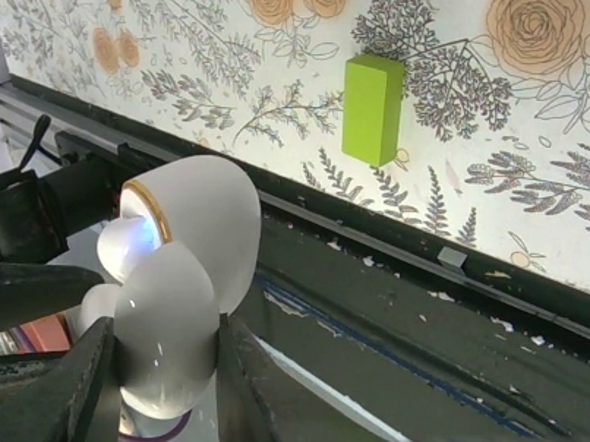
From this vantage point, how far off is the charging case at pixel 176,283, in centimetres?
12.2
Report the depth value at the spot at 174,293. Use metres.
0.121
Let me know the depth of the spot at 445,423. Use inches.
15.1
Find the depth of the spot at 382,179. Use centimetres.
34.9
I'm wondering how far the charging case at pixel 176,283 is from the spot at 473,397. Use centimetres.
28.1
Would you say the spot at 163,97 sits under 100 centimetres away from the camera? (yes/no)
yes
